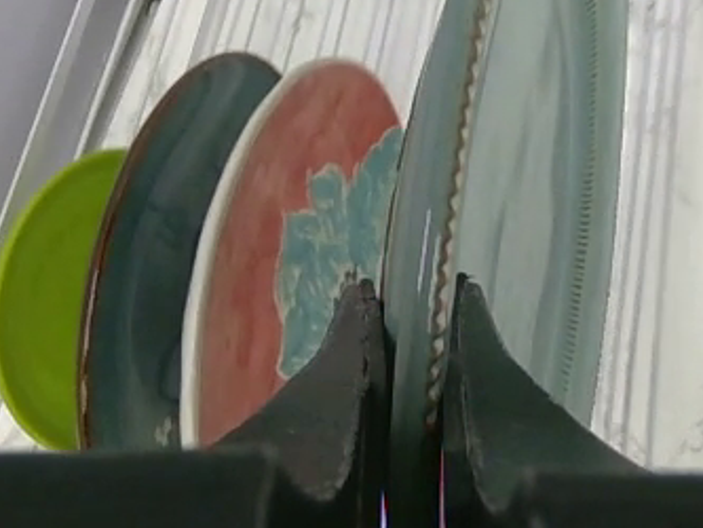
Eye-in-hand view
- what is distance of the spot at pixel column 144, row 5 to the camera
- 0.576 m
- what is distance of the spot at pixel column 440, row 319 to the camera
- 0.107 m
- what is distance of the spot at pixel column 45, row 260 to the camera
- 0.388 m
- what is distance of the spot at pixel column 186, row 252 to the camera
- 0.326 m
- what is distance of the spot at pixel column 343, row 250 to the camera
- 0.392 m
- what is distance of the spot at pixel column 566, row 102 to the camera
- 0.222 m
